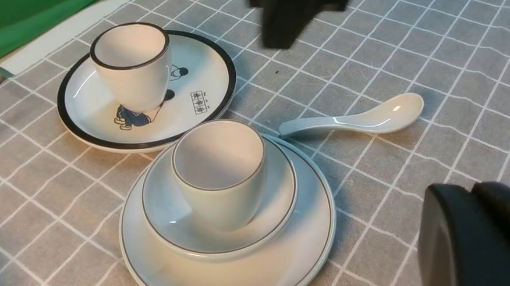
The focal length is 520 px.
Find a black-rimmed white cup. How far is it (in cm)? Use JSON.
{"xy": [129, 53], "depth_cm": 53.8}
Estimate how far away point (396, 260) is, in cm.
43.0
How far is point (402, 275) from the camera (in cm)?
42.1
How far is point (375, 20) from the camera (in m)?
0.681
